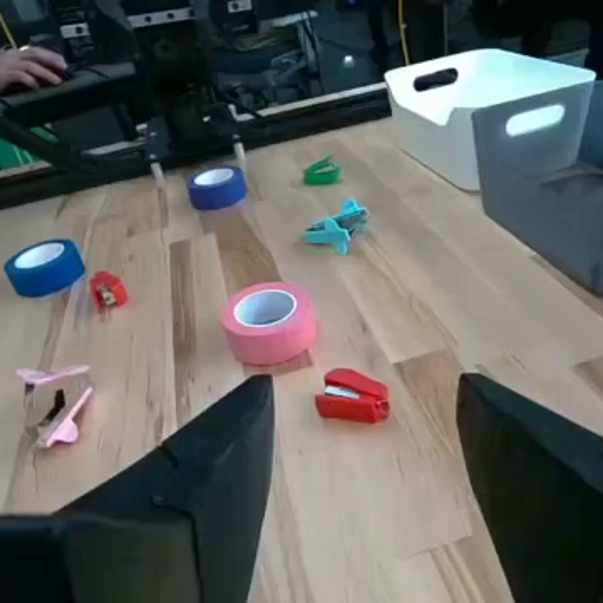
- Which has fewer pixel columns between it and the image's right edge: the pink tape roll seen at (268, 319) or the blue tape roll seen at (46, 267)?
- the pink tape roll
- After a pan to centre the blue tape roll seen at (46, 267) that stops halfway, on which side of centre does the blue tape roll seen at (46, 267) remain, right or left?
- left
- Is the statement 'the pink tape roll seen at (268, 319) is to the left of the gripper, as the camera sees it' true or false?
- true
